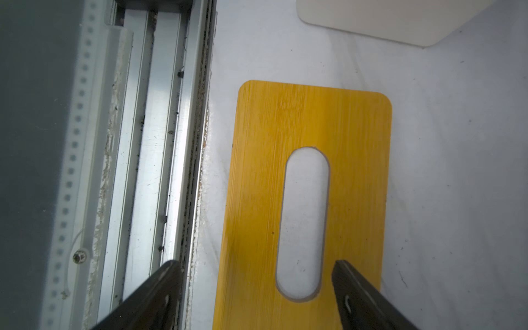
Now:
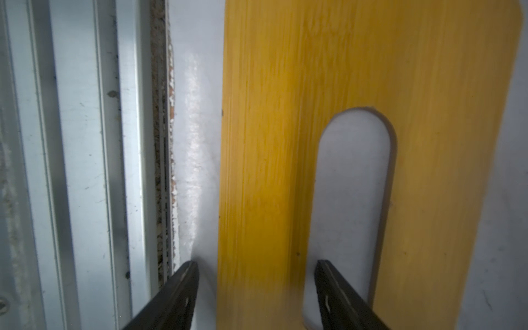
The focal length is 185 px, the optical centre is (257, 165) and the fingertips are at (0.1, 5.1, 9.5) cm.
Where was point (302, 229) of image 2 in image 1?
[275, 217]
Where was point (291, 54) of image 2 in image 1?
[270, 118]
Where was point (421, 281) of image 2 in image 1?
[353, 258]
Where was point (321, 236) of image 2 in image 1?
[288, 224]
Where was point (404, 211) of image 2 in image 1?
[338, 209]
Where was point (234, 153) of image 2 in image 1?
[237, 168]
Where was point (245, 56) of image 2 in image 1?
[246, 117]
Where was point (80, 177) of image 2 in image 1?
[146, 177]
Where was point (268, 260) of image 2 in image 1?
[254, 236]
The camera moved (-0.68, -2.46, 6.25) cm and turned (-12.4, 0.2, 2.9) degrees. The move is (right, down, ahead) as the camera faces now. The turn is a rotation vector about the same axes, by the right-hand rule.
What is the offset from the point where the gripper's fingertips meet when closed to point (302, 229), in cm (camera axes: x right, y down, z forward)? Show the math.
In image 1: (275, 217)
Lens distortion: small
With the camera's turn undone = (275, 217) rotated by (12.4, -0.2, -2.9) degrees = (275, 175)
Parallax in y = 175 - 229 = -54 px
Pixels from centre = 175 - 165 = 10 px
Depth = (focal length × move down - pixels from centre × move ahead) / parallax = (185 × (-2.46) - 10 × 6.25) / (-54) = (-455.1 - 62.5) / (-54) = -517.6 / (-54) = 9.6 cm
Right of the camera ≈ 2.3 cm
Down from the camera ≈ 3.1 cm
From the fingertips = (right, down, depth) - fingertips = (2.3, 3.1, 9.6) - (0.1, 5.1, 9.5) = (2.2, -2.0, 0.1) cm
Is that point where the fingertips would close? maybe
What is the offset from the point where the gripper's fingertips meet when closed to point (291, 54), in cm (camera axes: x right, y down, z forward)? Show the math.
In image 1: (270, 118)
Lens distortion: small
With the camera's turn undone = (270, 118) rotated by (12.4, -0.2, -2.9) degrees = (267, 72)
Parallax in x = 267 - 291 = -24 px
Pixels from centre = 267 - 257 = 10 px
Depth = (focal length × move right - pixels from centre × move ahead) / parallax = (185 × (-0.68) - 10 × 6.25) / (-24) = (-125.8 - 62.5) / (-24) = -188.3 / (-24) = 7.8 cm
Right of the camera ≈ 1.4 cm
Down from the camera ≈ -4.4 cm
From the fingertips = (right, down, depth) - fingertips = (1.4, -4.4, 7.8) - (0.1, 5.1, 9.5) = (1.3, -9.5, -1.7) cm
Is that point where the fingertips would close? no
